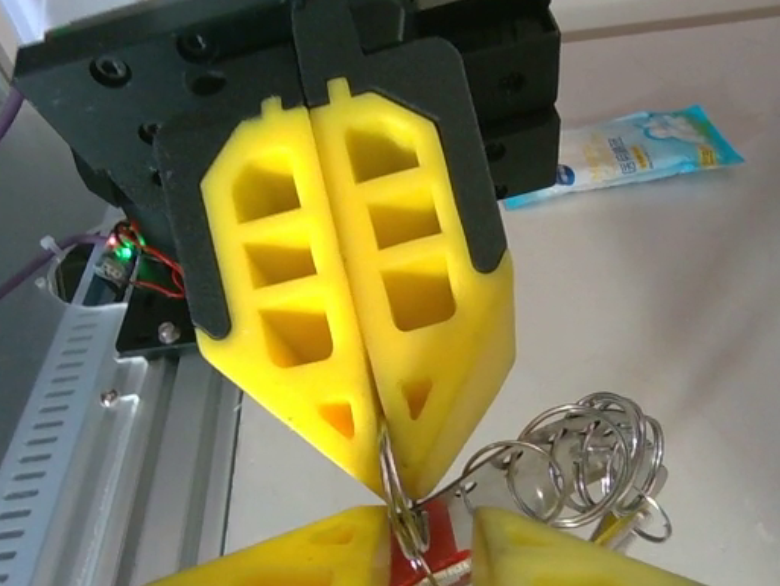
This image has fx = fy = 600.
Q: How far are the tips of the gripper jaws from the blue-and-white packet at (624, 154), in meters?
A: 0.412
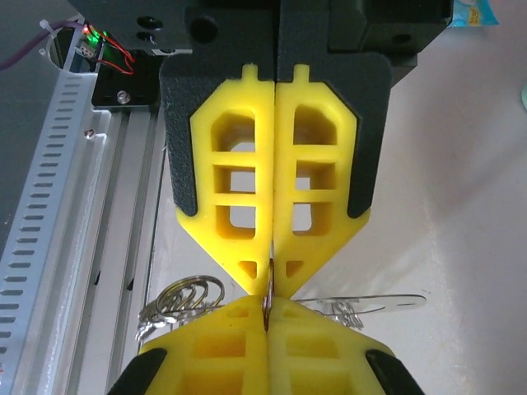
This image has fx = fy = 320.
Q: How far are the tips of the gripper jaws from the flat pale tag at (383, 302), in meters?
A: 0.196
